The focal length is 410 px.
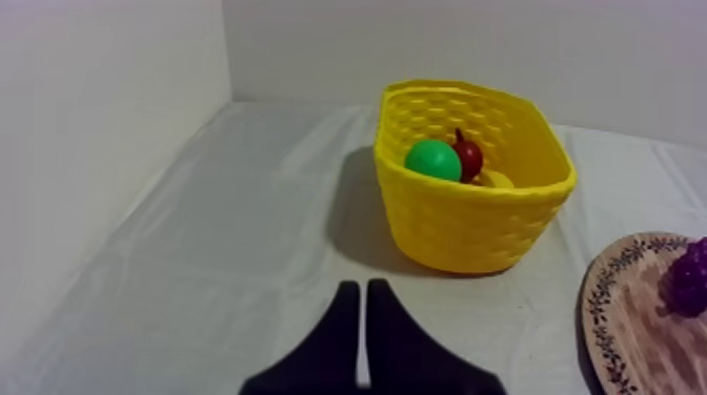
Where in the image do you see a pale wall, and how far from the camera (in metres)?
(105,158), 0.425 metres

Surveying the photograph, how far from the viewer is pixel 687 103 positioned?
550 mm

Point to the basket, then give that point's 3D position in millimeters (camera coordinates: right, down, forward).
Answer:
(475, 214), at (96, 11, 311)

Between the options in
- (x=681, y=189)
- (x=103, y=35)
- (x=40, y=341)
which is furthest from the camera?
(x=681, y=189)

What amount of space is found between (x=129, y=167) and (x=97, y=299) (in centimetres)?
19.1

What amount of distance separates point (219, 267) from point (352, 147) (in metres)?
0.266

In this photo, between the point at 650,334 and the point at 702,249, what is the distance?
0.126 m

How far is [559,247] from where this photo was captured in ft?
1.294

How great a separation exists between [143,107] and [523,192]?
18.62 inches

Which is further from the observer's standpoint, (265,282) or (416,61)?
(416,61)

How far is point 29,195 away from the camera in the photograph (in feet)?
1.011

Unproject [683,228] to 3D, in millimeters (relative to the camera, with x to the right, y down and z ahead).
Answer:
(428, 36, 398)

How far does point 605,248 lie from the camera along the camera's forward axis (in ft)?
1.264

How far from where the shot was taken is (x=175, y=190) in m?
0.519

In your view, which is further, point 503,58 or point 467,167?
point 503,58

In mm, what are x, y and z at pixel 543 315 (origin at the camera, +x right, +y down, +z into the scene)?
(170, 103, 326)

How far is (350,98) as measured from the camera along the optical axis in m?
0.707

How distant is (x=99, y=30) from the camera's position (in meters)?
0.373

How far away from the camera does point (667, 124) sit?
1.906 feet
